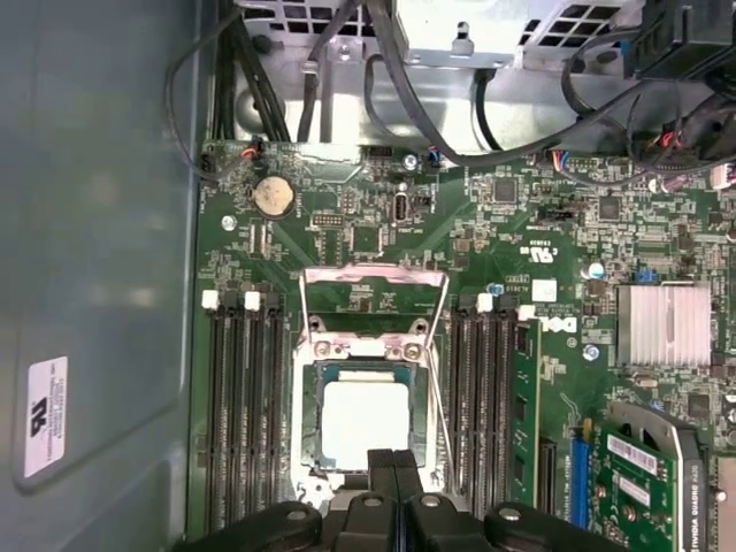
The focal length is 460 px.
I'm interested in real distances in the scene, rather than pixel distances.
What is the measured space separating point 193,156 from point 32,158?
0.397 feet

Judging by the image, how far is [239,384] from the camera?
232 mm

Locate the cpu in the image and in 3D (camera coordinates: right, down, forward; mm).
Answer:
[365, 419], at (0, 70, 230)

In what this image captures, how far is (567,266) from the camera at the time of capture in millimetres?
245

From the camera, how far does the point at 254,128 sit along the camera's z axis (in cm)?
25.7

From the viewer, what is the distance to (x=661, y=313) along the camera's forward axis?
0.238 m

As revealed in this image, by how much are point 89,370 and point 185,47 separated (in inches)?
6.33

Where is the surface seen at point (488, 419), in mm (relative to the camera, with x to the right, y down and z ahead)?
(64, 72, 238)

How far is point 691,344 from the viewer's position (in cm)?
23.7

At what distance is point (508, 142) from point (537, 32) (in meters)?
0.057

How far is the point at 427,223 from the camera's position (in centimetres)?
24.3

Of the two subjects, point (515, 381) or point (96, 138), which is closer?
point (96, 138)

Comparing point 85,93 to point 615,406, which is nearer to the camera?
point 85,93

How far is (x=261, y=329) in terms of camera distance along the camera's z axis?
234 mm

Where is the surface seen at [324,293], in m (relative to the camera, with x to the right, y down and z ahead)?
(-0.021, 0.007, 0.239)

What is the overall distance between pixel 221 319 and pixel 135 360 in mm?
57

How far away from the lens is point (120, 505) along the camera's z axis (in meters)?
0.170
